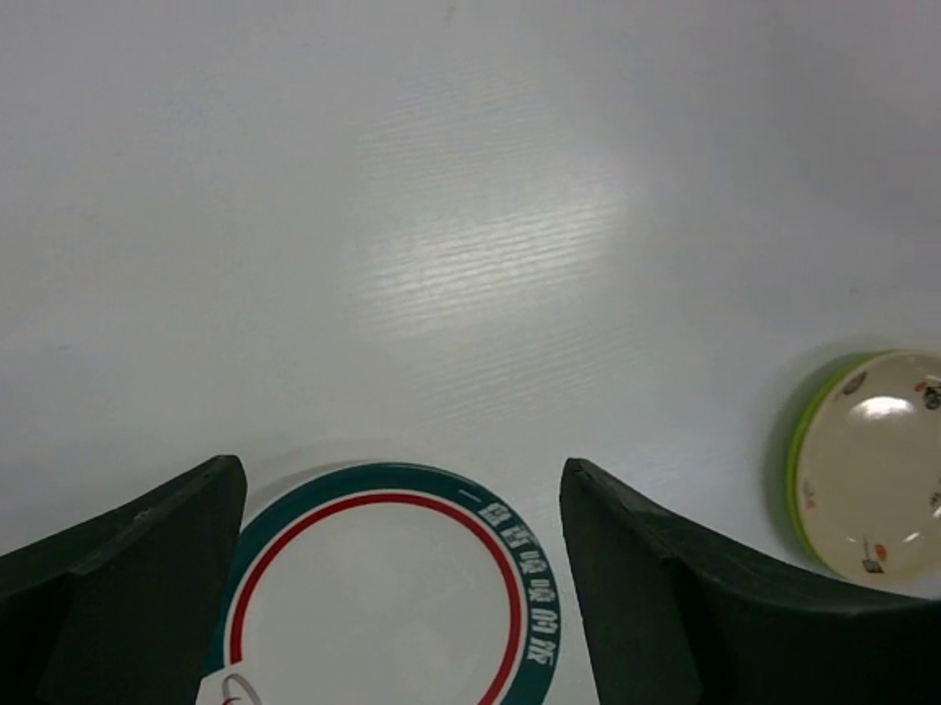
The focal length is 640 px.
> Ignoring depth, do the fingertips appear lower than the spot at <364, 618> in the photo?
No.
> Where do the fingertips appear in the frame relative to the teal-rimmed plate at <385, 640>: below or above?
The fingertips appear above the teal-rimmed plate at <385, 640> in the frame.
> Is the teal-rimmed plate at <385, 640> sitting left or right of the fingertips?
From what I can see, left.
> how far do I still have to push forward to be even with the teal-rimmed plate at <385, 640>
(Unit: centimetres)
2.8 cm more.
